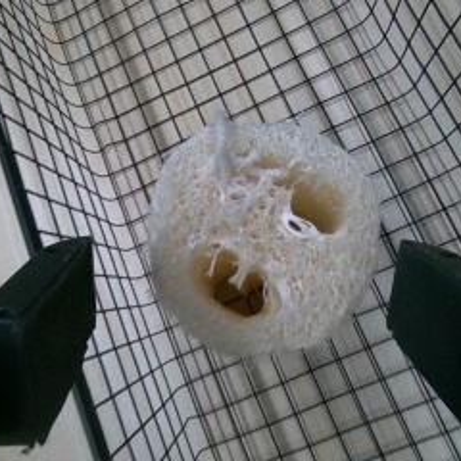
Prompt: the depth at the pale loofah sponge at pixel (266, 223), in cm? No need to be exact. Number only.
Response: 11

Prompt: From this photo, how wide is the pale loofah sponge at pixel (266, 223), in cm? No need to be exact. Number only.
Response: 6

